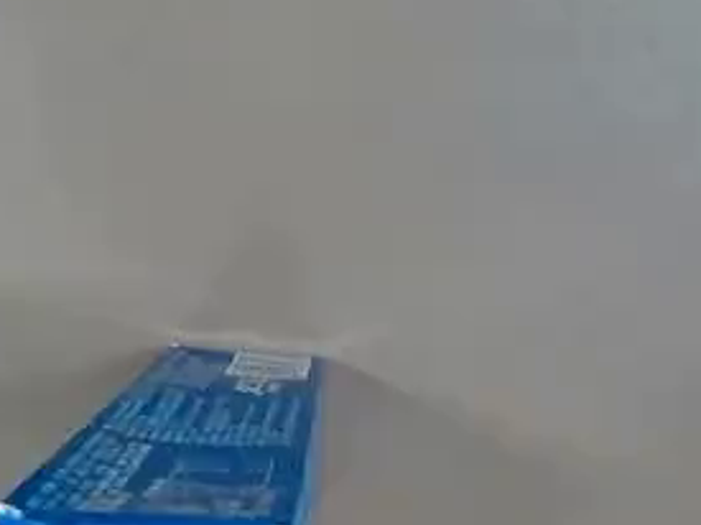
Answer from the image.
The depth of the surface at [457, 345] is 33.8cm.
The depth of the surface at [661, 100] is 33.4cm.
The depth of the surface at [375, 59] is 33.0cm.
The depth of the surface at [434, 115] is 33.2cm.
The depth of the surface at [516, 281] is 33.7cm.
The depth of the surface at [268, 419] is 24.3cm.
